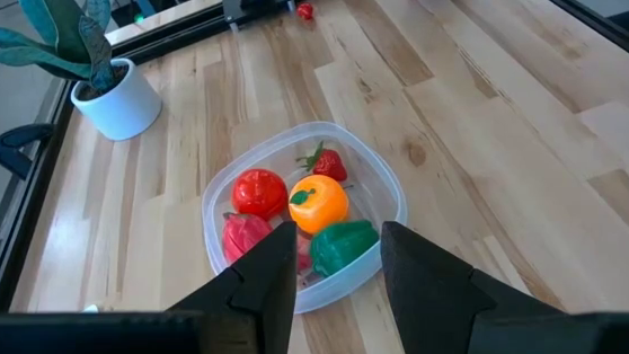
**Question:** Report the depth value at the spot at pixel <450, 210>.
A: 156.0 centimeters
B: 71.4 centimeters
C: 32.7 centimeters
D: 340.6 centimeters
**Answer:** C

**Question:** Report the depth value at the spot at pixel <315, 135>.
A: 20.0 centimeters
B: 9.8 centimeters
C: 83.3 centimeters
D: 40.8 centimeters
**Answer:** D

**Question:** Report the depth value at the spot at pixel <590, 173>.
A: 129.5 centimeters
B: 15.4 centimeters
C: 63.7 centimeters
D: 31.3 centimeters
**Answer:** D

